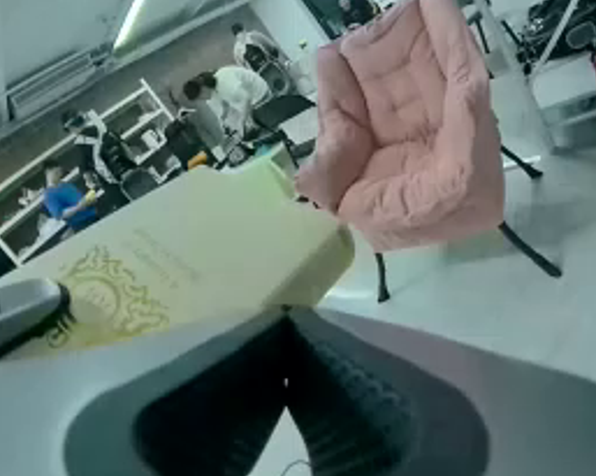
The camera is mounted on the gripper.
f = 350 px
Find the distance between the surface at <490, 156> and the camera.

Approximately 33.4 in.

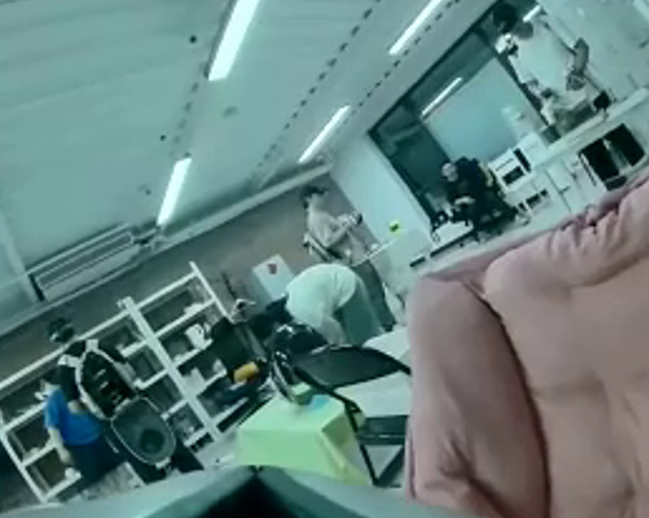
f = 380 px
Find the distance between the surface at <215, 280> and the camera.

Approximately 199.4 in.

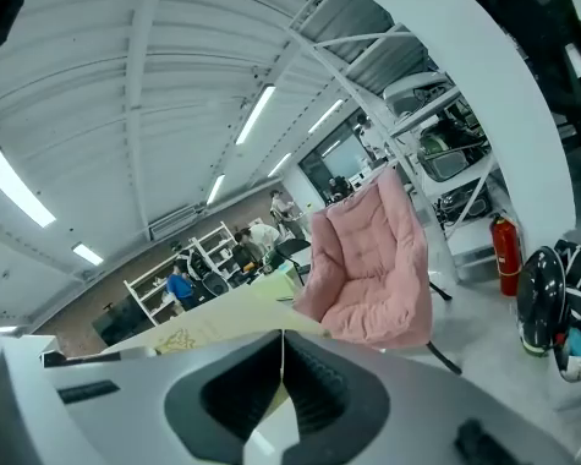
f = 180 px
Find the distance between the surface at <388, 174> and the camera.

Approximately 37.1 in.

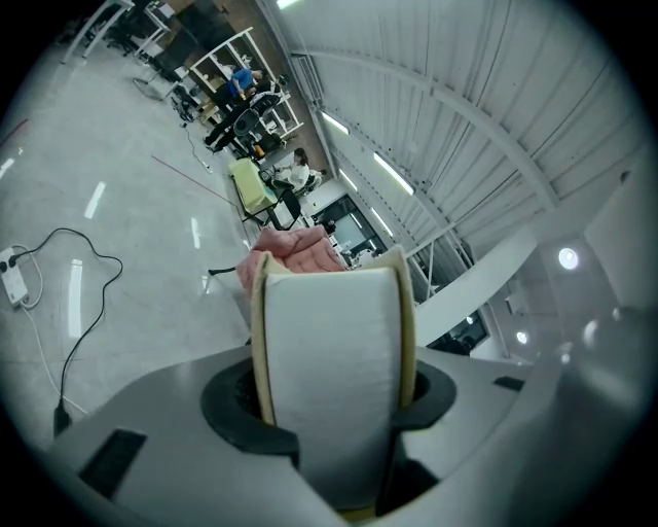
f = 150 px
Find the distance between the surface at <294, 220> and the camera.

Approximately 73.0 in.

